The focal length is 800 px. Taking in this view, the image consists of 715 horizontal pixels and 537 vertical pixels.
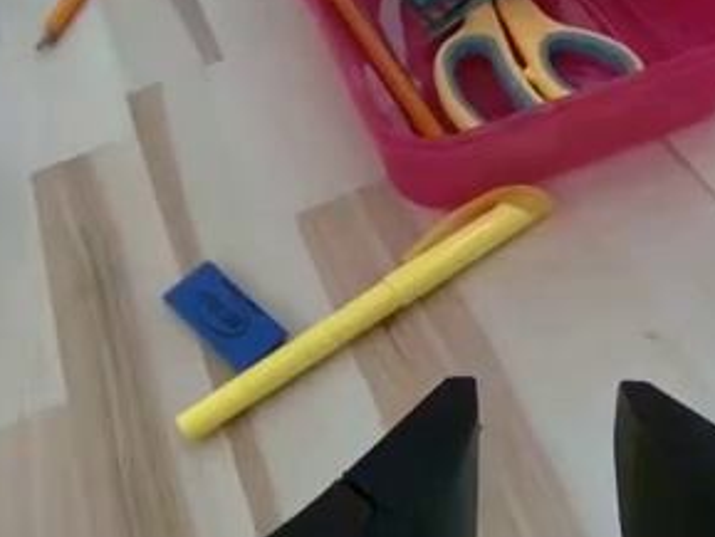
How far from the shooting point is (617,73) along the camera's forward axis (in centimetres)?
29.8

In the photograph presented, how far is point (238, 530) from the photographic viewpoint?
227 millimetres

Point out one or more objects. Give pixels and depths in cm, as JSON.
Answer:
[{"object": "yellow-handled scissors", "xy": [528, 60], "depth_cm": 30.1}, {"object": "orange pencil", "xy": [367, 33], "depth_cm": 33.4}]

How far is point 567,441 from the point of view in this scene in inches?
8.70

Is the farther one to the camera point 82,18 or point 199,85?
point 82,18

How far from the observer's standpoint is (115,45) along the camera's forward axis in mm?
384

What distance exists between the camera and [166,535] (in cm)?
23.1

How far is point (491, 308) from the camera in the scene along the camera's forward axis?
25.4cm

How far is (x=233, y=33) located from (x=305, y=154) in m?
0.092

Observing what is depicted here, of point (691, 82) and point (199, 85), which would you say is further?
point (199, 85)

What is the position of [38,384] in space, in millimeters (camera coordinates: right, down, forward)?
(-101, 38, 274)

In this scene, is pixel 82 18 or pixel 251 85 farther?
pixel 82 18

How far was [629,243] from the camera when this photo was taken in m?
0.257

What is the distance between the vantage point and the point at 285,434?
242mm

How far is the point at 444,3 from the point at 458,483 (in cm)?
26.8

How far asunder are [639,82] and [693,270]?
0.064 m

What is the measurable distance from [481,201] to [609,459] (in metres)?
0.097

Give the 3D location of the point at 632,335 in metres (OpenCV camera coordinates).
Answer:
(0.084, 0.020, 0.236)
